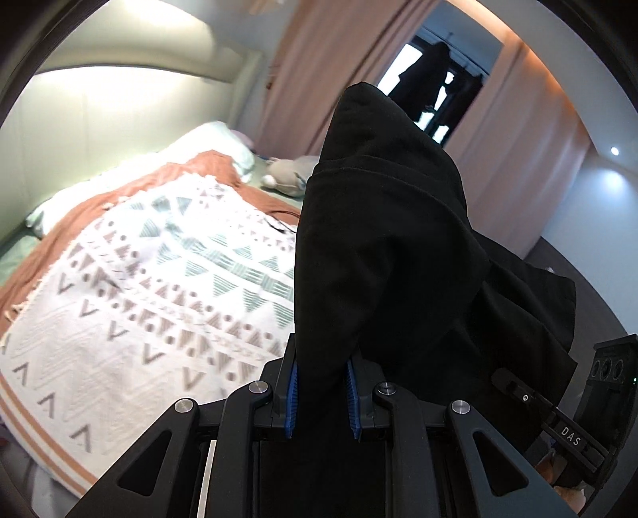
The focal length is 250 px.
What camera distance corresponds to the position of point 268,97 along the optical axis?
1.123m

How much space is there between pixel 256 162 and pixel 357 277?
1.340 meters

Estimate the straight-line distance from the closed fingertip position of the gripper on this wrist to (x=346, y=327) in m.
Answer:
0.040

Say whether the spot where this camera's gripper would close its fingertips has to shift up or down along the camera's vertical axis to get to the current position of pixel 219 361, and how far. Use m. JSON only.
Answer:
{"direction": "down", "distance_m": 0.110}

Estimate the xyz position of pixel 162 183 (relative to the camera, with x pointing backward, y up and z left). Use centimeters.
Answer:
(-53.4, 25.3, 42.9)

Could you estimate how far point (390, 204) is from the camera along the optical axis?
98mm

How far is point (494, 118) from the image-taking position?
1037 mm

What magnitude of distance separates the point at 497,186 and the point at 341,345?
1.907 meters

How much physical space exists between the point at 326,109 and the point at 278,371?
147.3 centimetres

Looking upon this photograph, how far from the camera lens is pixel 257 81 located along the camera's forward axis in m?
1.081

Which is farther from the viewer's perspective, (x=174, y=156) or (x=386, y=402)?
(x=174, y=156)

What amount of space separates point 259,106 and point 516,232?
210.0cm

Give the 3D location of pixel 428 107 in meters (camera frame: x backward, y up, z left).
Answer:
(-1.447, 1.329, -0.856)

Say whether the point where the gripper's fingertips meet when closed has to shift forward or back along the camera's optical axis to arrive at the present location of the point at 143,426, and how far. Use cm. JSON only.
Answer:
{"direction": "forward", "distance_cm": 8.8}

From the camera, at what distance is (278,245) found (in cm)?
71.9

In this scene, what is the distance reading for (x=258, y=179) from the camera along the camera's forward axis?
3.430ft

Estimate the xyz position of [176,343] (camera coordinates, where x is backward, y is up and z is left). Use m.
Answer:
(-0.351, -0.114, 0.241)

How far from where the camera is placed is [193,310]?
1.371 feet

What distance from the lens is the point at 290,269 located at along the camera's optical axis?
665mm

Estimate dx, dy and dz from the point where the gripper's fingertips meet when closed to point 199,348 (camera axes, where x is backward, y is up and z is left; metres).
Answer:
(-0.236, -0.089, 0.203)

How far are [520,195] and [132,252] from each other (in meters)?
2.199

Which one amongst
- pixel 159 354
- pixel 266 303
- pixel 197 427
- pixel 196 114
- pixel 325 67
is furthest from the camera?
pixel 325 67

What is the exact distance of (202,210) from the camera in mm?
624

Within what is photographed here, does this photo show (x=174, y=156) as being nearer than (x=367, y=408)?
No

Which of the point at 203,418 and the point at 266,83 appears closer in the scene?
the point at 203,418

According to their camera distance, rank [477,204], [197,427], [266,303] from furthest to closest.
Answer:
[477,204] → [266,303] → [197,427]

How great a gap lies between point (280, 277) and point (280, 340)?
19.0cm
